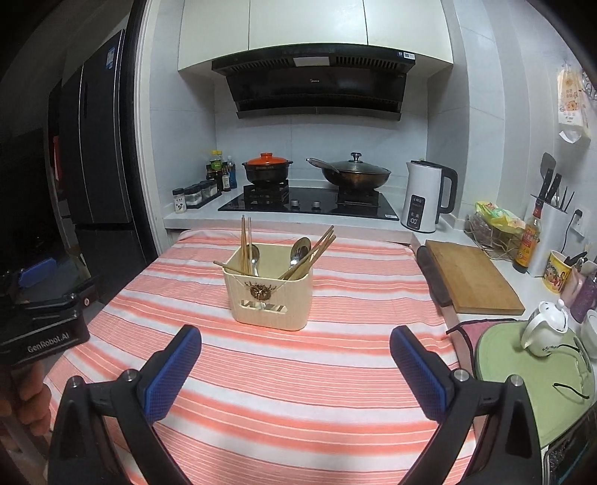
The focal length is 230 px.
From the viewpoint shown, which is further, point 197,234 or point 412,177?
point 197,234

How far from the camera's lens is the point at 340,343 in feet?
1.339

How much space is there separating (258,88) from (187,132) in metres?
0.424

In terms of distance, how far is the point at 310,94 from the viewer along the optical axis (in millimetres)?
920

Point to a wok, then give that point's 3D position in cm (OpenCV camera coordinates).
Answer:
(355, 174), at (23.9, -33.1, 84.2)

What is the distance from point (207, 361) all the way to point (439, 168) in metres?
0.842

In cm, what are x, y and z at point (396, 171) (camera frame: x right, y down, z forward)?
(58.3, -49.2, 115.4)

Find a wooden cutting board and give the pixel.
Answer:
[470, 276]

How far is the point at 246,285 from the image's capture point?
1.331 feet

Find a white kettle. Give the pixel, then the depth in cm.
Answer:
(425, 196), 65.8 cm

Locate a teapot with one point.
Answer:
(545, 328)

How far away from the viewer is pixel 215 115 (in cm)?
116.8

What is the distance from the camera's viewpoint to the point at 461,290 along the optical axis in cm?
40.1

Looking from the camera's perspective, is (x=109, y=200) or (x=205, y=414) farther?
(x=109, y=200)

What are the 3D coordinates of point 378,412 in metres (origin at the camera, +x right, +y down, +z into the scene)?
(0.129, 0.238, 0.277)

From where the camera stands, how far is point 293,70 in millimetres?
820

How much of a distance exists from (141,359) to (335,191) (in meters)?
1.122

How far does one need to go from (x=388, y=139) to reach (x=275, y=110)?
0.649m

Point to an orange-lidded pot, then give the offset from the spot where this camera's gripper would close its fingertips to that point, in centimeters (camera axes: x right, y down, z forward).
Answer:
(267, 168), offset (-12.2, -43.5, 83.5)

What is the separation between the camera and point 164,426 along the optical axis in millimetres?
243

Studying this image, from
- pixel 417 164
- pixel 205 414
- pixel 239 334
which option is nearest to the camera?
pixel 205 414

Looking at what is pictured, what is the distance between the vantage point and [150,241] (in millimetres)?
898
